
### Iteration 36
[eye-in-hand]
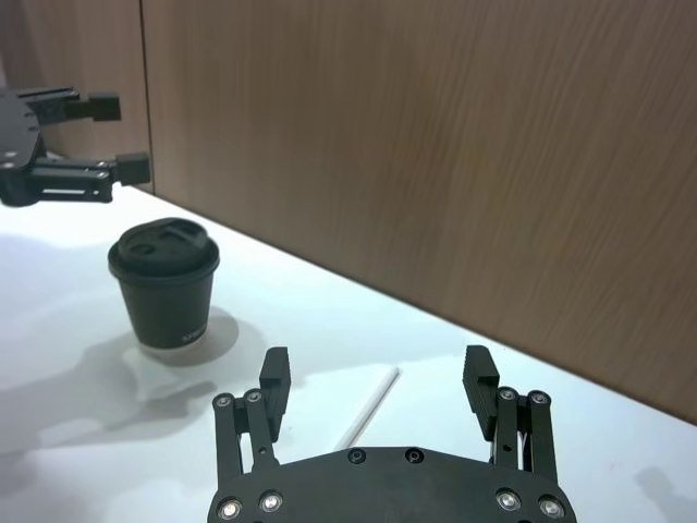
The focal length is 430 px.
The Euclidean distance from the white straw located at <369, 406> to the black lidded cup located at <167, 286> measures 20.1 cm.
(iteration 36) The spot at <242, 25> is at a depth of 48.8 cm.

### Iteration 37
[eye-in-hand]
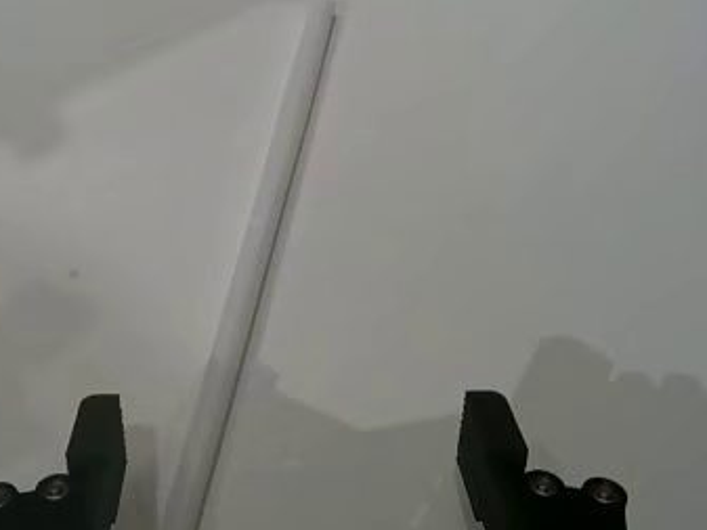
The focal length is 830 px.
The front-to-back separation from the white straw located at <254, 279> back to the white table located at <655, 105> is 5.2 cm.
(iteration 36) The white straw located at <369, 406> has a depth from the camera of 38.1 cm.
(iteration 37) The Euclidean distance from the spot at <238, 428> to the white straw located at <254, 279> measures 4.1 cm.

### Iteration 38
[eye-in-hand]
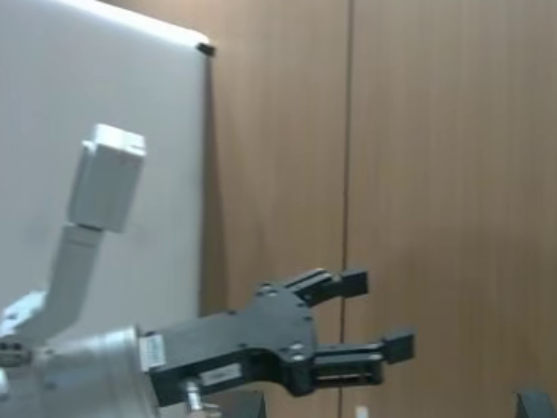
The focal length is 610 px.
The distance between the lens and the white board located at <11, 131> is 82.5 cm.

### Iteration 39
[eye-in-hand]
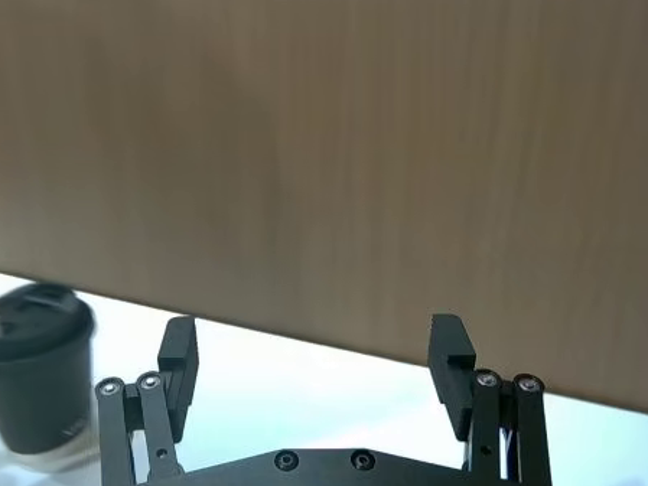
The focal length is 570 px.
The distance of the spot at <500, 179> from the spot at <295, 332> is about 23.6 cm.
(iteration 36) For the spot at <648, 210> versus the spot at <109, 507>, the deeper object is the spot at <648, 210>.
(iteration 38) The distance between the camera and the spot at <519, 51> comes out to 55.7 cm.
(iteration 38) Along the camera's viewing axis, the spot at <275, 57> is 86.6 cm out.
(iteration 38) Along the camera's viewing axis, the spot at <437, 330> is 62.3 cm out.
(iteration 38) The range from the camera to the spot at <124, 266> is 91.8 cm.
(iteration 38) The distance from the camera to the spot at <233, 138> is 94.5 cm.
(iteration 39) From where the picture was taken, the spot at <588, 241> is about 41.1 cm away.
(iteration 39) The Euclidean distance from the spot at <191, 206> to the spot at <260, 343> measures 13.8 cm.
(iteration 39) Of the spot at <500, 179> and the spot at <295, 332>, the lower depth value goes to the spot at <500, 179>.
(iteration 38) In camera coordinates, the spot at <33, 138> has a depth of 84.1 cm.
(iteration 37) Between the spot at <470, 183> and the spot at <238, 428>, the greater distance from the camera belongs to the spot at <470, 183>.
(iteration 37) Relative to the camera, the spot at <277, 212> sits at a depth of 23.2 cm.
